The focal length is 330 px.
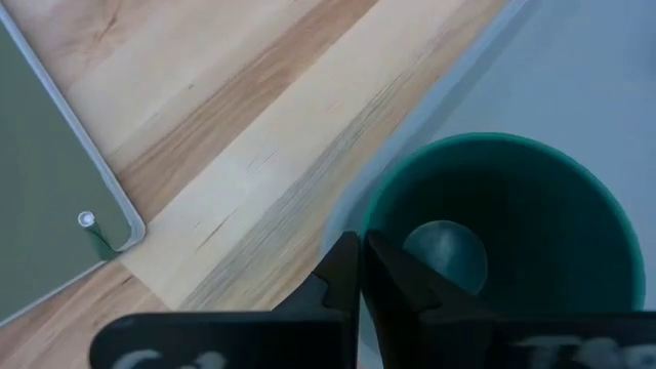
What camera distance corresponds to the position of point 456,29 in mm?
239

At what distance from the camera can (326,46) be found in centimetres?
22.4

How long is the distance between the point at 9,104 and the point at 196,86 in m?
0.100

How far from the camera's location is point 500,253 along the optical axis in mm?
153

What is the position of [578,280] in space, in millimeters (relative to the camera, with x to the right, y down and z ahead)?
(82, 31, 109)

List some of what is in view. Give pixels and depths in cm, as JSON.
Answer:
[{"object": "cup", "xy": [543, 236], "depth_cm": 12.4}]

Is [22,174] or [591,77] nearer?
[22,174]

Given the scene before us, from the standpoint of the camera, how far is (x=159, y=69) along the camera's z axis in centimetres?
20.7

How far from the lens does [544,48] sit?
0.246 m

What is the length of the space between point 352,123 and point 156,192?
12.7cm

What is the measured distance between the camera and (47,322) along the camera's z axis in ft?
0.585

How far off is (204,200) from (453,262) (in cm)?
14.5

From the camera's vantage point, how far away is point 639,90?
253mm

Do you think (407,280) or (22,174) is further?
(22,174)

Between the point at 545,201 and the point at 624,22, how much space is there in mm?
252

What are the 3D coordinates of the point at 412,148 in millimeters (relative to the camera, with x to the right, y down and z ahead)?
(52, -25, 212)

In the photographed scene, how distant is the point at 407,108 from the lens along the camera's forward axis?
0.735ft

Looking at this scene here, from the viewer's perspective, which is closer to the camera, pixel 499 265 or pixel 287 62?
pixel 499 265
